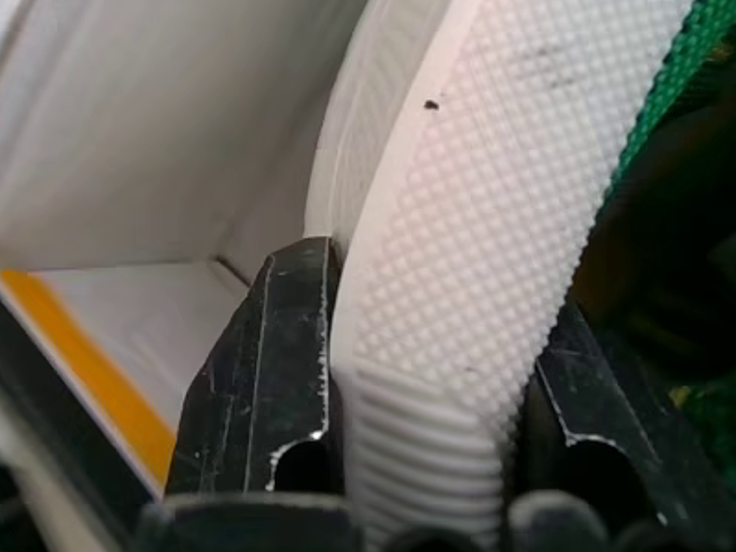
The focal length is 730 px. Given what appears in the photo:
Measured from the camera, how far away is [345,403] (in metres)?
0.065

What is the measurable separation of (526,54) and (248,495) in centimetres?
4.7

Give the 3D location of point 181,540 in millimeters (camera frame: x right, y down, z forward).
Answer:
(-16, 23, 63)

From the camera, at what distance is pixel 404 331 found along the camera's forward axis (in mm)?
65

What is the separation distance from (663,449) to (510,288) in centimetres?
1.8

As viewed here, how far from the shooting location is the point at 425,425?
2.55 inches

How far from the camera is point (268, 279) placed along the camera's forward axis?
77 mm

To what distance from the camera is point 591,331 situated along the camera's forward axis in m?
0.071

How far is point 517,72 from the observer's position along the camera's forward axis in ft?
0.214

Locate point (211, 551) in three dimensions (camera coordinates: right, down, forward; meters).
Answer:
(-0.013, 0.023, 0.062)

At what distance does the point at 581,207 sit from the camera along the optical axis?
6.7cm

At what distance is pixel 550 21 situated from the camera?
66 millimetres

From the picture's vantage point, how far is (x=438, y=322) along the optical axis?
0.065 meters

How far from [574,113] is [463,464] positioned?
0.109 ft

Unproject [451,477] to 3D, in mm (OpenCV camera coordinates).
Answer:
(7, 18, 65)

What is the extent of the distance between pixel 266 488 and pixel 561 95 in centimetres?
4.3
